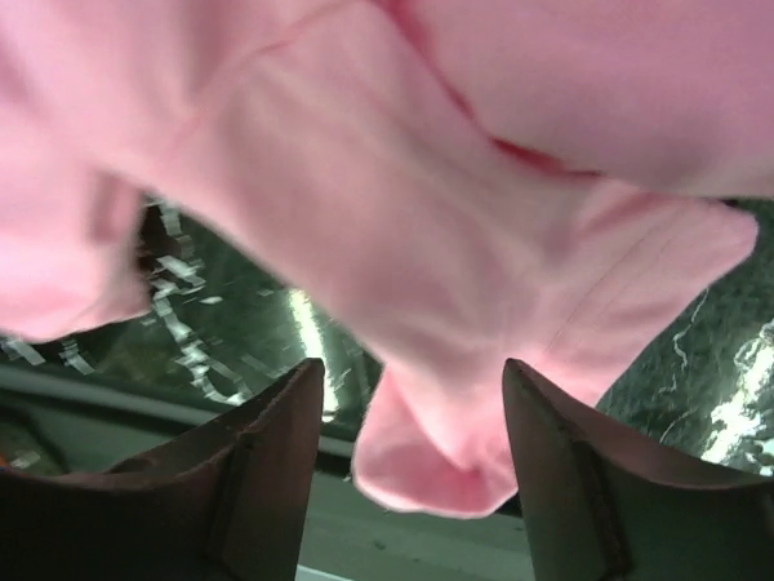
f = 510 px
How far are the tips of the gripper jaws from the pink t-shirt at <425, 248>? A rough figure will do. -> ~45 mm
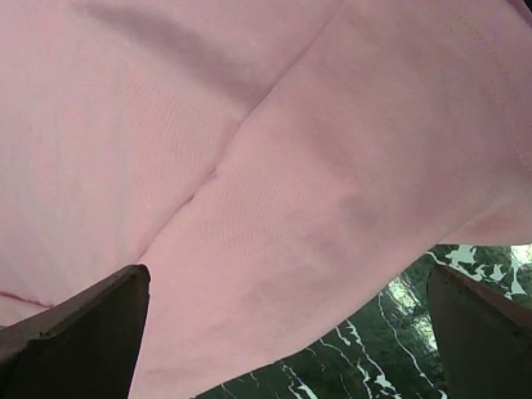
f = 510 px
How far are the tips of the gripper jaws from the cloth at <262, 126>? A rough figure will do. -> ~115 mm
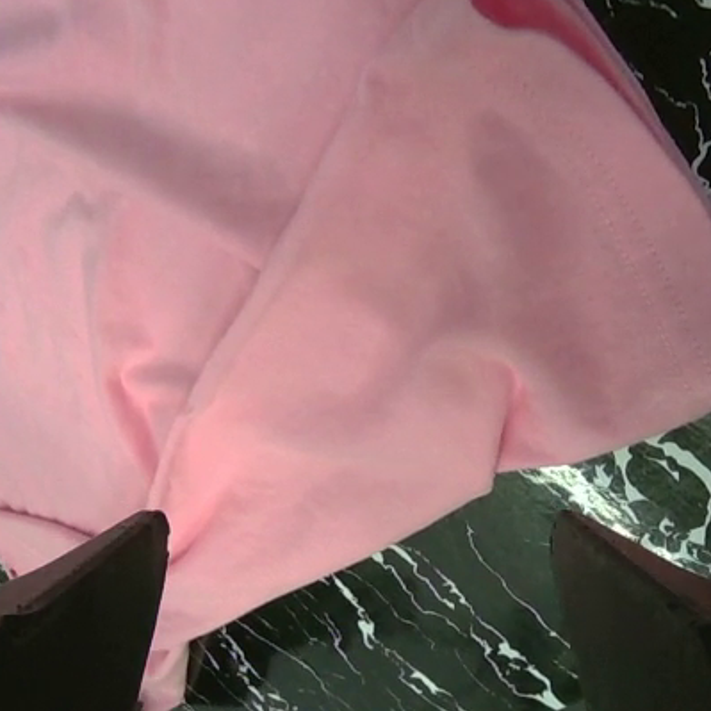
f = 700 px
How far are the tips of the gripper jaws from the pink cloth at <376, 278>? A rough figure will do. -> ~96 mm
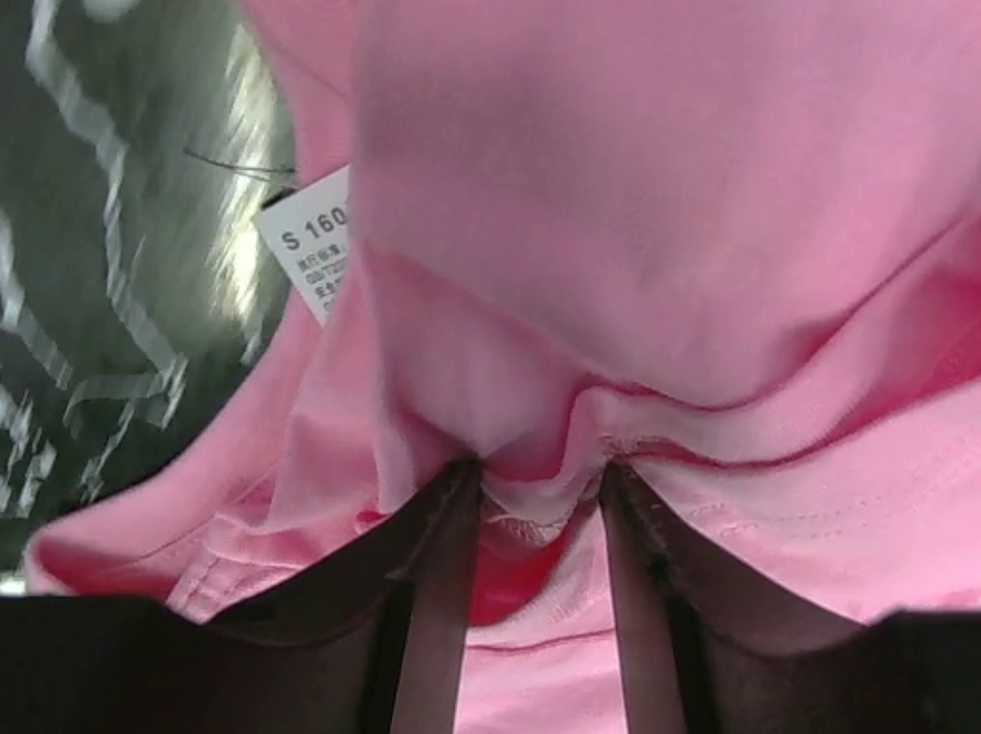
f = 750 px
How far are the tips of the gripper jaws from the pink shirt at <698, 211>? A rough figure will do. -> ~62 mm
